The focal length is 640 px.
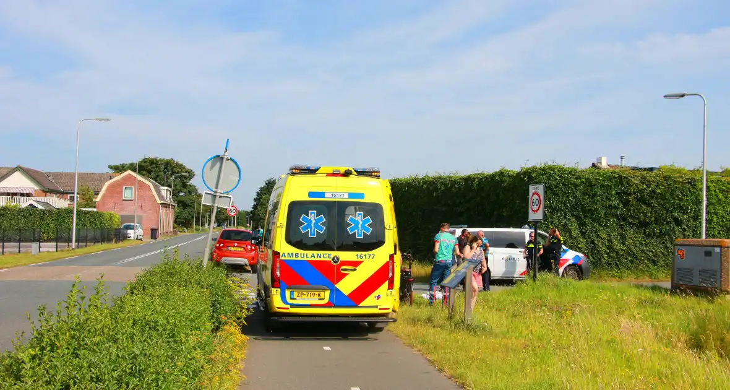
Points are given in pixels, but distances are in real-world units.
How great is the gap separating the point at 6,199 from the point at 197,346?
83117 millimetres

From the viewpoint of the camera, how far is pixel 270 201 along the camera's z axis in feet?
42.0

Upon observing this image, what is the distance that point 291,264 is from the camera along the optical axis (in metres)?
9.63

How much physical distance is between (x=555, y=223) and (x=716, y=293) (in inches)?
268

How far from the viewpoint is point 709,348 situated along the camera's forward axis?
10.1 metres

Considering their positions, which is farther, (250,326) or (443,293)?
(443,293)

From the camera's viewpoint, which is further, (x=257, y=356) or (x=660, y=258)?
(x=660, y=258)

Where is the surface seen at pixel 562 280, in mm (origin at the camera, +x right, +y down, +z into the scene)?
(4692, 2040, 15305)

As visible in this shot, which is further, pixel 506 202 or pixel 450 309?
pixel 506 202

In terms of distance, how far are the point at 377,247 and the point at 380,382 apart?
312 centimetres

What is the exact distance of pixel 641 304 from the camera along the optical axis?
45.0 feet

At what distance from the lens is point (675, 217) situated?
22375 millimetres

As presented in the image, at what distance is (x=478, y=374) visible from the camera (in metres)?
7.01

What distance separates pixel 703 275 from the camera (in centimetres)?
1481

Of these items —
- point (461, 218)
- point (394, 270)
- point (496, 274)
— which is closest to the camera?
point (394, 270)

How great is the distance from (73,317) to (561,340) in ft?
22.2

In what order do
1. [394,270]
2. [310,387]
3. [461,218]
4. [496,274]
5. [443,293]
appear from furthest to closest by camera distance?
[461,218]
[496,274]
[443,293]
[394,270]
[310,387]

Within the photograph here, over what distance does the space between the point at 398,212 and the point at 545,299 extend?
15214 millimetres

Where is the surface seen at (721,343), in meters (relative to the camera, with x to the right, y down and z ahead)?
(5.66, 2.36, 10.20)

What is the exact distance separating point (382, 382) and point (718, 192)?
807 inches

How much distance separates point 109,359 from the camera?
4059mm

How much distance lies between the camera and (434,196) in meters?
25.3

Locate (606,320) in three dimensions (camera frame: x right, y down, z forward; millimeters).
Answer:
(4255, 2206, 11320)
